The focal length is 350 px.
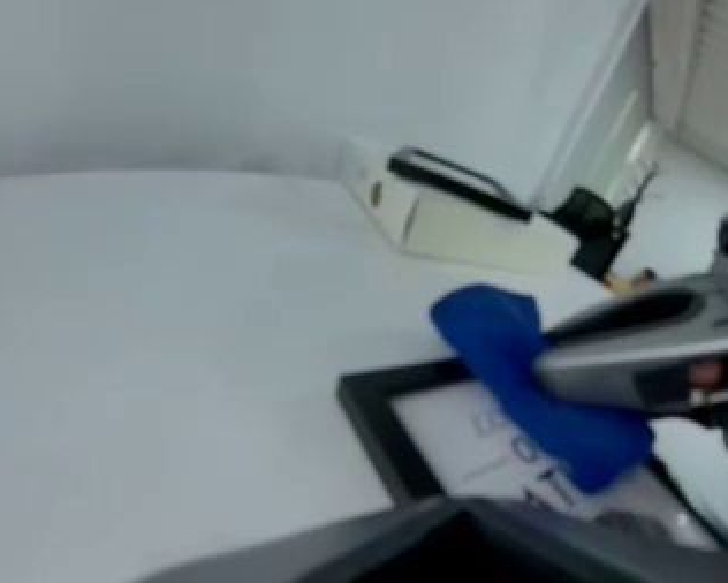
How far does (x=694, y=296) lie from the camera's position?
0.12 metres

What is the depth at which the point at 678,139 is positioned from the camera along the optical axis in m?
2.99

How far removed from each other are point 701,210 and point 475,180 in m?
4.56

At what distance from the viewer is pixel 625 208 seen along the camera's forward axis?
209.7 centimetres

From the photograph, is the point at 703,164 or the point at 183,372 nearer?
the point at 183,372

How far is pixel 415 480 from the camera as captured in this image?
0.11 meters

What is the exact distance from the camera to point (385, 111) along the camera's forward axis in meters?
0.66

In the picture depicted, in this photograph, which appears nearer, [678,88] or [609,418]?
[609,418]

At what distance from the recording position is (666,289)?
5.38 inches

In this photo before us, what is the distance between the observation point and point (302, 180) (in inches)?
18.22

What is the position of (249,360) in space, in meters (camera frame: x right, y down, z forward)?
(-0.055, 0.032, 0.168)

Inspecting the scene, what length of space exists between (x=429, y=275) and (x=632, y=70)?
112.38 inches

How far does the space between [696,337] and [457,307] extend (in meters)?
0.12

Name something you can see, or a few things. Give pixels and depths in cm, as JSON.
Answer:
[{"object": "cloth", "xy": [514, 365], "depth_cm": 16.2}]

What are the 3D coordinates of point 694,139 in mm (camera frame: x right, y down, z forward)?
(3807, -2013, 2847)

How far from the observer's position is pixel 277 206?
35.5 centimetres

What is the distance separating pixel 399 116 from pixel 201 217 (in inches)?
21.15

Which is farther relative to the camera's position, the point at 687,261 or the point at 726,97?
the point at 687,261
